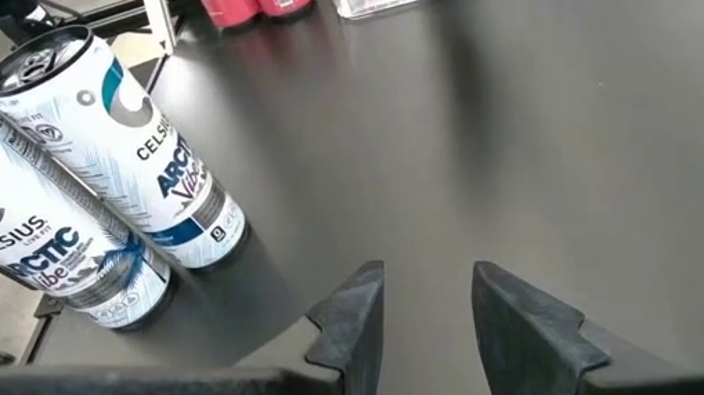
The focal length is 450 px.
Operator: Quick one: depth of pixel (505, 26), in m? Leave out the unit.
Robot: 0.395
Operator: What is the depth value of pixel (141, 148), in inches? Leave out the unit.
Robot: 9.7
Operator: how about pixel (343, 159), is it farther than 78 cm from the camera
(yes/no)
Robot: no
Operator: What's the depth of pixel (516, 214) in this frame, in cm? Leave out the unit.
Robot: 26.6
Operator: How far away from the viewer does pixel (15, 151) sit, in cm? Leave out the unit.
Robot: 22.5
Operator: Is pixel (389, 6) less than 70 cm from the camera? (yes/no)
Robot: yes
